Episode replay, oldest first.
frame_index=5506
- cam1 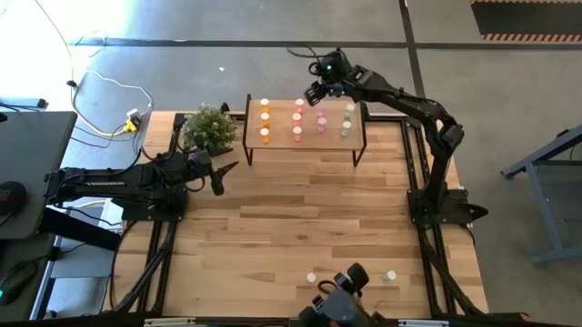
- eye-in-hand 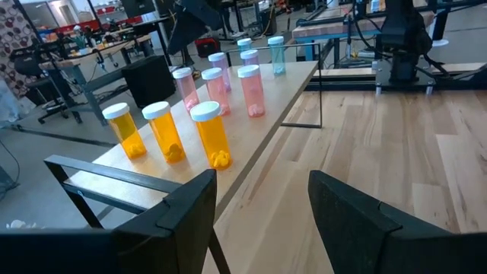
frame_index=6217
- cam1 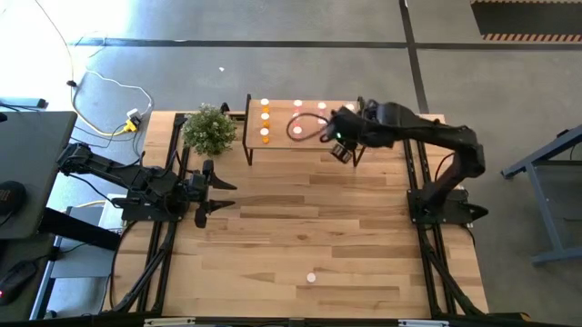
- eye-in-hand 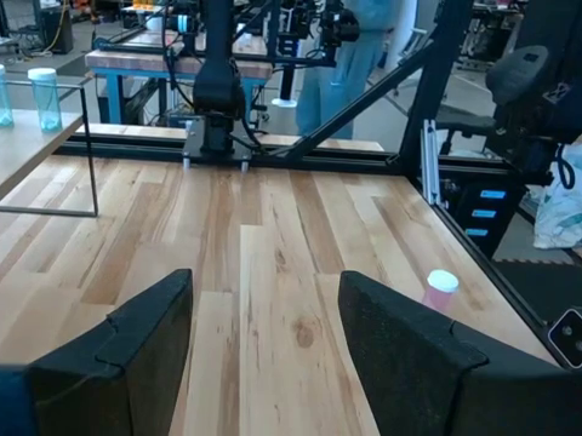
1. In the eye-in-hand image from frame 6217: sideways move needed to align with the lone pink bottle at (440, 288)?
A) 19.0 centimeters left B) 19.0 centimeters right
B)
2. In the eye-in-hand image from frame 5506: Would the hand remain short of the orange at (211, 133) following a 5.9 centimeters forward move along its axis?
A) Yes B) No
A)
